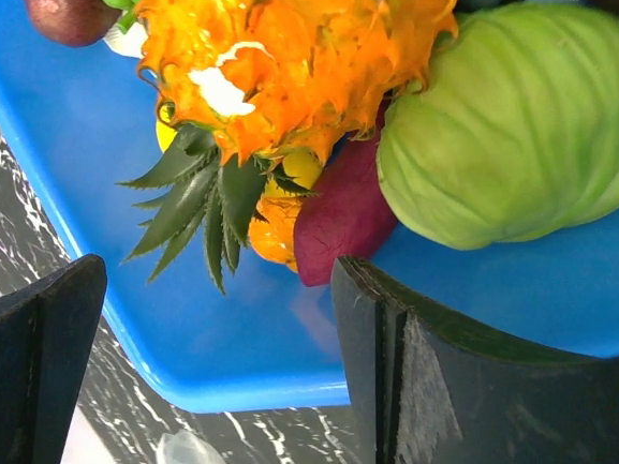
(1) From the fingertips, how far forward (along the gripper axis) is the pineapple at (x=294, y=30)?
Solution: 0.031m
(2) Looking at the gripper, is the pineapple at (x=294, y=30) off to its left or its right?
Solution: right
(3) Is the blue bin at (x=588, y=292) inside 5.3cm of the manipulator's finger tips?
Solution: no
